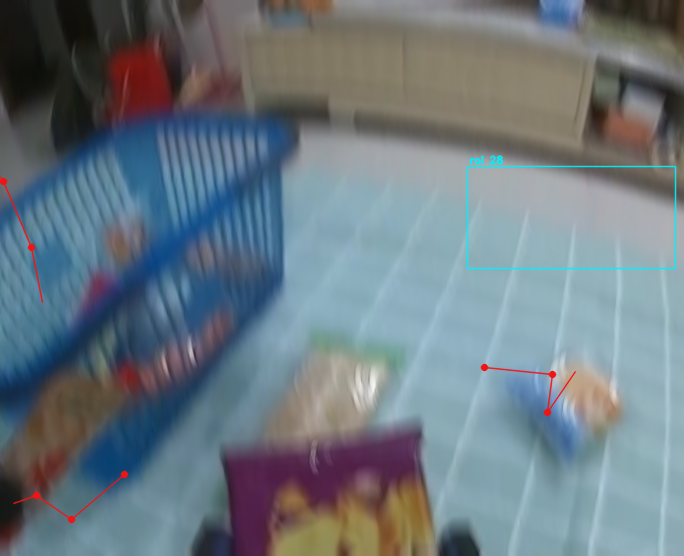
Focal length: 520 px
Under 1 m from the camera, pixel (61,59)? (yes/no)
No
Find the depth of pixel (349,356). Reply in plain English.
Depth: 0.34 m.
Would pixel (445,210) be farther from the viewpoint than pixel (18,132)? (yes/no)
No
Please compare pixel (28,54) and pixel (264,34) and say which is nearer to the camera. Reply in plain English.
Should be pixel (264,34).
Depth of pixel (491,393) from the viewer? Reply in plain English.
Estimated at 0.32 m.
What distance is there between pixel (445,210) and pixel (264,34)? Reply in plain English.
Straight line: 1.40 m.
